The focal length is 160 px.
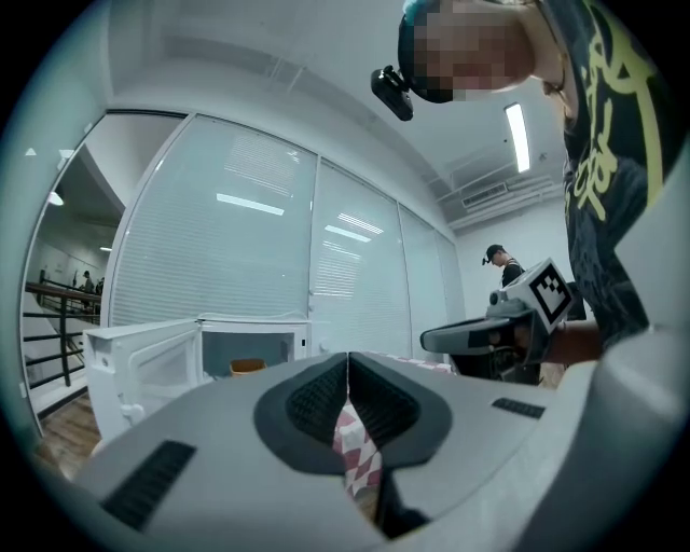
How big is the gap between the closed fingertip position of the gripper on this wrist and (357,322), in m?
1.039

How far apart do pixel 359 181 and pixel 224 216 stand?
3.833 feet

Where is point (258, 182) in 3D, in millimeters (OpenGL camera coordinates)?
(-539, 568, -855)

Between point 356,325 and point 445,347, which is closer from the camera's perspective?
point 445,347

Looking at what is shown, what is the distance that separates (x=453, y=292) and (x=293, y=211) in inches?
96.47

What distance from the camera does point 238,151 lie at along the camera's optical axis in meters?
0.794

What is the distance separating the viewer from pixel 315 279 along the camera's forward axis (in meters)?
0.979

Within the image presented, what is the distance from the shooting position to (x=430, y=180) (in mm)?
2452

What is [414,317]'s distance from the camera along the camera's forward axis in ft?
4.936

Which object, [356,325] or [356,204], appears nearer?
[356,325]

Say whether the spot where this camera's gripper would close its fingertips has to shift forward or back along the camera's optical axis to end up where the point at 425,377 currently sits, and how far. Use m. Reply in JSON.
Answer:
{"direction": "back", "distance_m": 0.046}

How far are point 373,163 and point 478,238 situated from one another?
251.9 cm

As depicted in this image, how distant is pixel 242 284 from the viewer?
74.0 cm

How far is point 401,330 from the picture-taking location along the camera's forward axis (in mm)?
1362

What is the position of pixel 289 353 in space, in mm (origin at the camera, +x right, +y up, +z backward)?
(-201, -284, -533)

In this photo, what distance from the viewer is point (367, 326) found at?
3.775ft

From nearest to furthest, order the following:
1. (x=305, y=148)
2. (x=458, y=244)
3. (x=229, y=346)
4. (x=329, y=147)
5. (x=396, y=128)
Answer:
(x=229, y=346), (x=305, y=148), (x=329, y=147), (x=396, y=128), (x=458, y=244)

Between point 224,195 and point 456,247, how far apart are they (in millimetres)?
3405

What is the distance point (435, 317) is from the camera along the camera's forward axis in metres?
1.756

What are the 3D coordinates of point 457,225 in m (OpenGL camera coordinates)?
(2.195, 0.952, -2.739)

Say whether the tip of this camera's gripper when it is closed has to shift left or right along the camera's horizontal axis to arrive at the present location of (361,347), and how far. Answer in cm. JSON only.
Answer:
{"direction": "right", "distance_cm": 10.8}

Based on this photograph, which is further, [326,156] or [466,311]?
[466,311]

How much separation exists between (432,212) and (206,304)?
2800 mm

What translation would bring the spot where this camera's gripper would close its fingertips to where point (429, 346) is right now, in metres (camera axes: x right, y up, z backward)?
(0.083, -0.025, -0.046)

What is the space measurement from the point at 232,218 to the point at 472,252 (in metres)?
3.593

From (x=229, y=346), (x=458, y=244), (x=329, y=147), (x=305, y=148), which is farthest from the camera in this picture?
(x=458, y=244)

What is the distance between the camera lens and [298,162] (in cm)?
104.3
